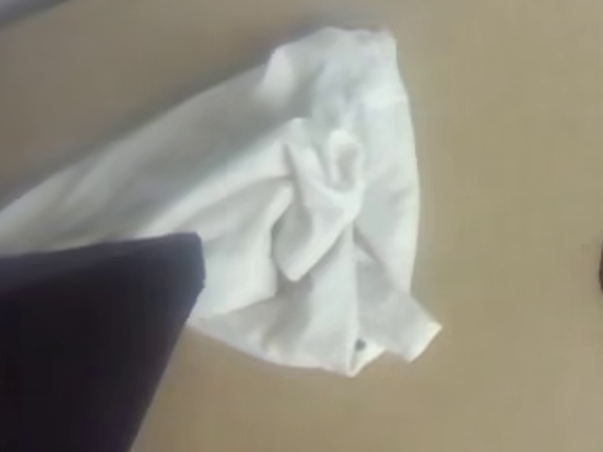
Along the viewing direction, how far away is the spot at pixel <92, 231>, in centimetres?
Answer:
46.7
Who's farther from the camera here, the spot at pixel <350, 274> or the spot at pixel <86, 261>?
Answer:
spot at pixel <350, 274>
From where this photo was taken, how far away is the spot at pixel <224, 447>, in centimetres?
Answer:
38.3
Measure the spot at pixel <527, 32> to the spot at pixel <276, 155>, straight line. Answer in centimetres.
Answer:
16.8
Distance of the spot at pixel <466, 66> from the lens, in centimetres?
Answer:
36.3
In this picture, how far from the camera is the spot at pixel <527, 32>, in centimetres?
Answer:
34.7
